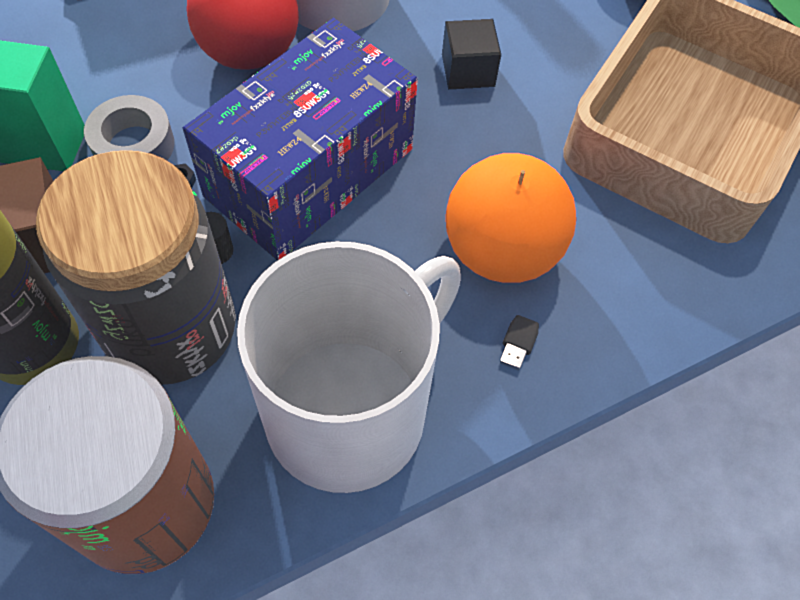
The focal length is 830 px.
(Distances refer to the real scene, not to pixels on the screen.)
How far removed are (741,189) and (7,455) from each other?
457mm

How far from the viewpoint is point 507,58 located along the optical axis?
596mm

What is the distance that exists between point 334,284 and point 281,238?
0.086 m

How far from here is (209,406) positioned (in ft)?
1.518

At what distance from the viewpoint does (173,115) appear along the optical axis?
56.0 centimetres

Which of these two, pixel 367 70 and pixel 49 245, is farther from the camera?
pixel 367 70

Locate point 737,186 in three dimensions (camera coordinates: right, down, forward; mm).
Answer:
(222, -75, 545)

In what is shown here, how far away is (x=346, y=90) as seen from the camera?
19.11 inches

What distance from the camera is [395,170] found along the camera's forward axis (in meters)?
0.545

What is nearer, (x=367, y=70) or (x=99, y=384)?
(x=99, y=384)

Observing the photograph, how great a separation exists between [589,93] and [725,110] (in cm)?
11.8

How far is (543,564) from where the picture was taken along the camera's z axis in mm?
1037

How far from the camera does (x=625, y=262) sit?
517 millimetres

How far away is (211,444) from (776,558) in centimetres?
87.1

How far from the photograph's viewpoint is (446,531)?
1053 millimetres

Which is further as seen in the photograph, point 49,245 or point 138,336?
point 138,336

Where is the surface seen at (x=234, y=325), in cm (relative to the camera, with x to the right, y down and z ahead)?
(-9.6, 1.5, 47.9)

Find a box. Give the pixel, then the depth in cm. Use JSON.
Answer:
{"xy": [303, 136], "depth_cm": 46.8}

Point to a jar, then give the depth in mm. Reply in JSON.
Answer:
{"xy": [138, 263], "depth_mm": 365}
